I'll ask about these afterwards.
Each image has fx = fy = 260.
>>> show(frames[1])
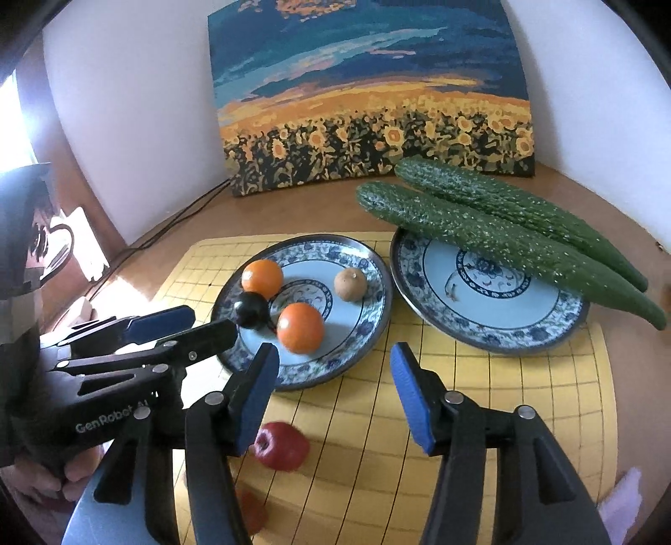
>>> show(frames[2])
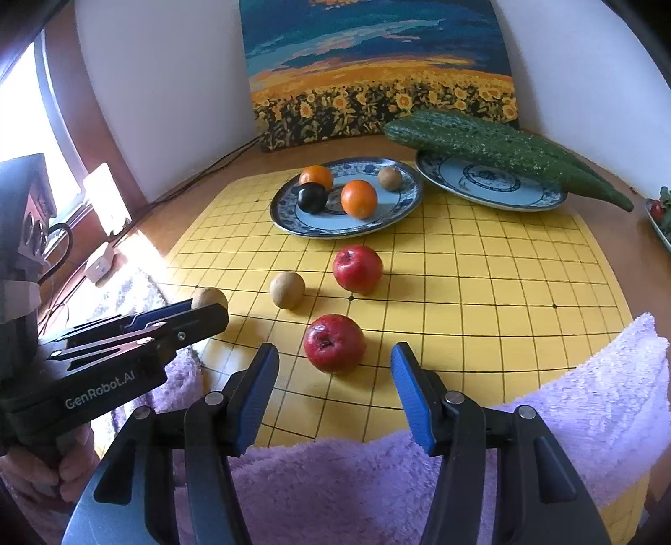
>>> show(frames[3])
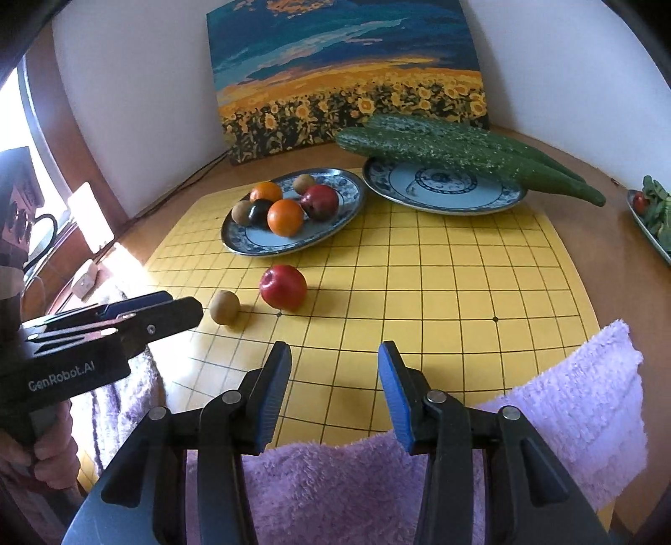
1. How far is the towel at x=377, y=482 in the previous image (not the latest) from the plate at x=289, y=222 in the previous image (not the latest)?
The straight-line distance between the towel at x=377, y=482 in the previous image (not the latest) and the plate at x=289, y=222 in the previous image (not the latest) is 20.8cm.
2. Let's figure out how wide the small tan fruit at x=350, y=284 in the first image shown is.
The real-world width of the small tan fruit at x=350, y=284 in the first image shown is close to 2.4cm.
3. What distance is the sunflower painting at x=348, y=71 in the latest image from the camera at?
From where the picture was taken, the sunflower painting at x=348, y=71 in the latest image is about 32.9cm away.
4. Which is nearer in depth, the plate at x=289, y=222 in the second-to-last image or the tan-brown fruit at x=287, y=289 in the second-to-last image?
Comparing the plate at x=289, y=222 in the second-to-last image and the tan-brown fruit at x=287, y=289 in the second-to-last image, the smaller distance from the camera belongs to the tan-brown fruit.
